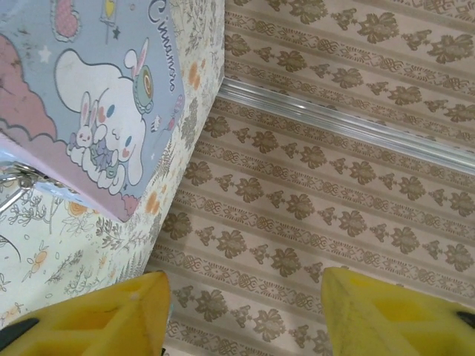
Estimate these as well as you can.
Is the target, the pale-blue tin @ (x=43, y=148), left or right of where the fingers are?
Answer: left
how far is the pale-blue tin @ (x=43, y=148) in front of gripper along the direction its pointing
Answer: 43 mm
